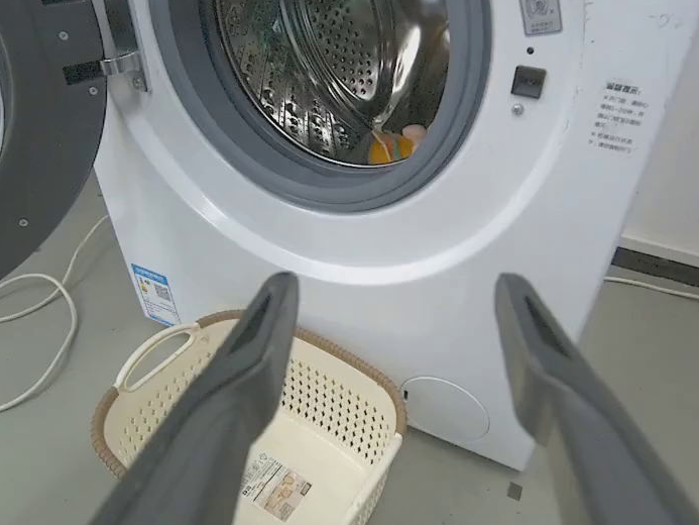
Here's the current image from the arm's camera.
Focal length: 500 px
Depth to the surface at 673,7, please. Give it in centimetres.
about 28.1 centimetres
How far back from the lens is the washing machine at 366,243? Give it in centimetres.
about 52.6 centimetres
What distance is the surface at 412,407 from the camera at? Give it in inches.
about 24.3 inches
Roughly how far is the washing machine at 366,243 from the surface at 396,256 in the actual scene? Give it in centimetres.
about 3.6 centimetres
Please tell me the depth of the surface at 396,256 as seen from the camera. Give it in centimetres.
about 51.6 centimetres
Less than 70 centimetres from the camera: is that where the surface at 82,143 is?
yes
